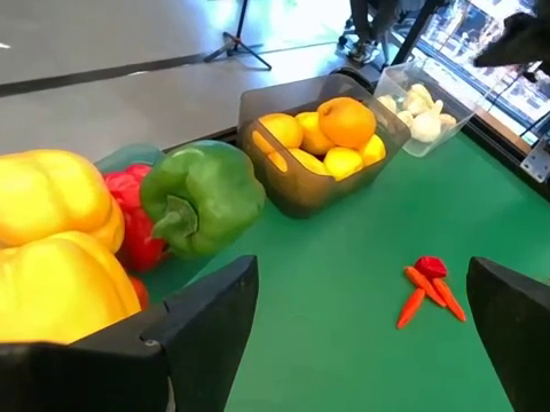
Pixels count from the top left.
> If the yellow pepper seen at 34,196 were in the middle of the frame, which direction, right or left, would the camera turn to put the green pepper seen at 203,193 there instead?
right
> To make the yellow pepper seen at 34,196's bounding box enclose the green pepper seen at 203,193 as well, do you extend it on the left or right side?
right
